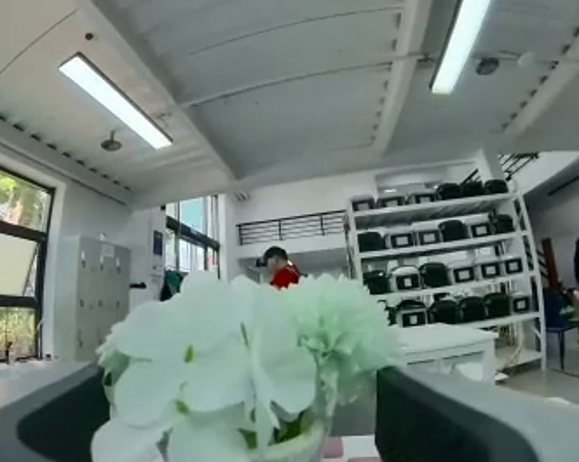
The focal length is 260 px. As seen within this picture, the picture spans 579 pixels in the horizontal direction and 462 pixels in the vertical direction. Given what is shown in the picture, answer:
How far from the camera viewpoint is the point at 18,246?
2062 mm

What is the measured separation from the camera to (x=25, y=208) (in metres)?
2.19

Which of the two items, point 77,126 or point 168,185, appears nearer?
point 77,126

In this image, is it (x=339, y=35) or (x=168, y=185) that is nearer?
(x=339, y=35)

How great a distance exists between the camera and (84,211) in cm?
283.2

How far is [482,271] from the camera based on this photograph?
8.078 feet

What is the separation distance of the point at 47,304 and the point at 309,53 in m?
3.71

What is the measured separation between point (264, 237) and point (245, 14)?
15.518 feet

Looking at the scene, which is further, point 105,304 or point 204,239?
point 204,239

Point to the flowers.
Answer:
(241, 365)

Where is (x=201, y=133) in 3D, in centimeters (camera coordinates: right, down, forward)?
(-84.8, -98.3, 242.2)

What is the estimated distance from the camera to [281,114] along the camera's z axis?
262.0 cm

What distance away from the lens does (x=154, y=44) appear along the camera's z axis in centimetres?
153.7

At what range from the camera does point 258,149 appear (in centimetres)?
321.3

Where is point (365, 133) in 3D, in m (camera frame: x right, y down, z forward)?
(0.939, -1.174, 3.116)

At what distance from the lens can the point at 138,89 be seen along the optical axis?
188.8 centimetres

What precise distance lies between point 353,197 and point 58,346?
362.1cm

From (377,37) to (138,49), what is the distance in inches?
70.08
